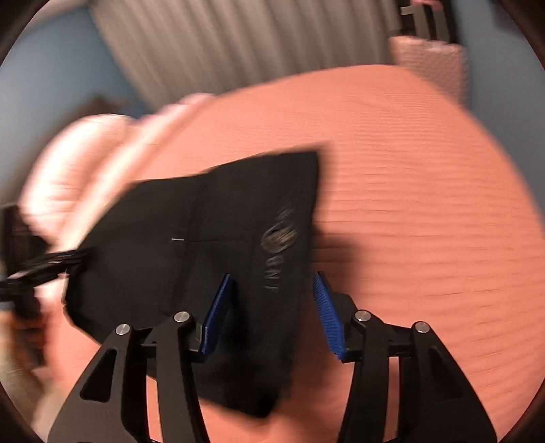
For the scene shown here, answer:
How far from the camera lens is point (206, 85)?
148.2 cm

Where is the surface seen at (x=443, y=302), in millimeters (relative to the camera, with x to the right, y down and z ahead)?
(187, 85, 159)

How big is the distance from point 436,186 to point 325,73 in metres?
0.891

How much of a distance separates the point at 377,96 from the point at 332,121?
9.13 inches

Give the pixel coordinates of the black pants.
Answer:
(238, 218)

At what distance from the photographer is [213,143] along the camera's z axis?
59.7 cm

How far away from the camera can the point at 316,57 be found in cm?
115.6

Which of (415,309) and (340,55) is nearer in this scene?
(415,309)

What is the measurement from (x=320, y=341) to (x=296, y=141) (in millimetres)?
396

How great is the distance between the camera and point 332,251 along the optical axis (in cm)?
25.0

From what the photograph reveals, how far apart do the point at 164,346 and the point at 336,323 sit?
6.8 cm

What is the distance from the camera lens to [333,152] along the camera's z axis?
14.83 inches

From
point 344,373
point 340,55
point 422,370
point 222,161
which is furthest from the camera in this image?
point 340,55

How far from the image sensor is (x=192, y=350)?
63 mm

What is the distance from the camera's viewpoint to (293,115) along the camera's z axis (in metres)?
0.553

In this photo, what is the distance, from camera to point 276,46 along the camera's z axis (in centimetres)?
114.1

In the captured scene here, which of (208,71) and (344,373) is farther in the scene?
(208,71)

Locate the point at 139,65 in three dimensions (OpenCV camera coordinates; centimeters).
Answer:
(-128.7, -155.3, 132.2)
